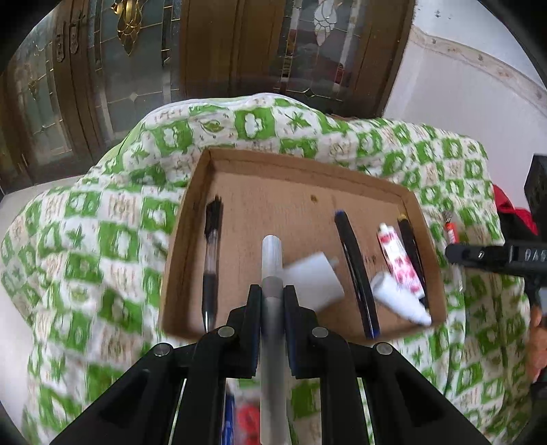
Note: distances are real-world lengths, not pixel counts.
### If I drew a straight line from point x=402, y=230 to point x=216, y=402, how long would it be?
Roughly 30.7 cm in a straight line.

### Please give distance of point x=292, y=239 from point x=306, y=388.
Straight line: 15.4 cm.

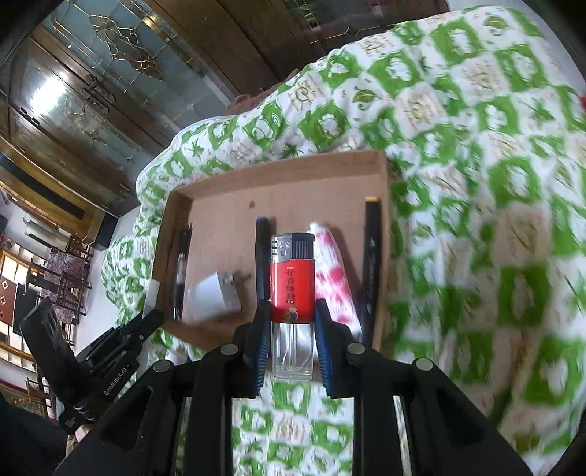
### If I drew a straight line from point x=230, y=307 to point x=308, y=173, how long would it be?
Roughly 16.9 cm in a straight line.

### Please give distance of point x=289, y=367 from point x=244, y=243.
Straight line: 17.8 cm.

